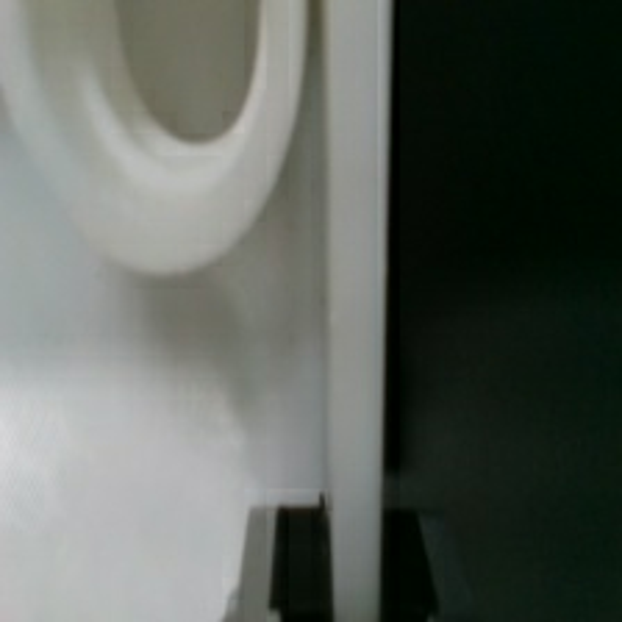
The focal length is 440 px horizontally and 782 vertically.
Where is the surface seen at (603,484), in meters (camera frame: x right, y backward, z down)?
(0.064, -0.097, 0.022)

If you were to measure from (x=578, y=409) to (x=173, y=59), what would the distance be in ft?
0.292

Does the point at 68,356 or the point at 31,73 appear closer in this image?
the point at 31,73

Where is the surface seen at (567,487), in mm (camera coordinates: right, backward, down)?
(55, -97, 22)

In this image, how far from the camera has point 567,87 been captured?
7.9 centimetres

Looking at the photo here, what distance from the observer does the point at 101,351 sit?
8.6 centimetres

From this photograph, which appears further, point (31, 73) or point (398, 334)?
point (398, 334)

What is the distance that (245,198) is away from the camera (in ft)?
0.171

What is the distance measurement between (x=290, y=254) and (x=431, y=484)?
0.046m

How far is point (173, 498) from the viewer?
8.6 centimetres

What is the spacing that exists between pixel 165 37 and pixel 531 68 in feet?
0.208

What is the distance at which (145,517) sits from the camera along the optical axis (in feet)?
0.288

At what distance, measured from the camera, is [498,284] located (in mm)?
86

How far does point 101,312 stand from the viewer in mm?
84

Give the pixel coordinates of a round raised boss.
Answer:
[181,140]

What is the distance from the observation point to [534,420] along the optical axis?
9.3 cm

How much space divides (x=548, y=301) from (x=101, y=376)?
0.291 ft

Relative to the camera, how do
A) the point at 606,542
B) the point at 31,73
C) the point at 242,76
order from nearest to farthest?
the point at 31,73 → the point at 242,76 → the point at 606,542
